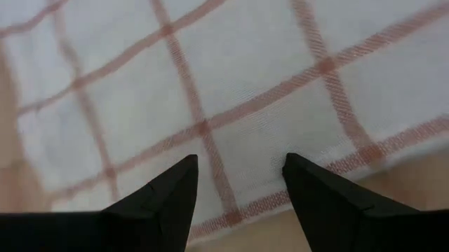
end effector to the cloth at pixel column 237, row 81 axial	2.3 cm
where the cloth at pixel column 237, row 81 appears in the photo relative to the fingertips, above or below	above
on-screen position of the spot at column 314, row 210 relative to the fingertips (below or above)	below
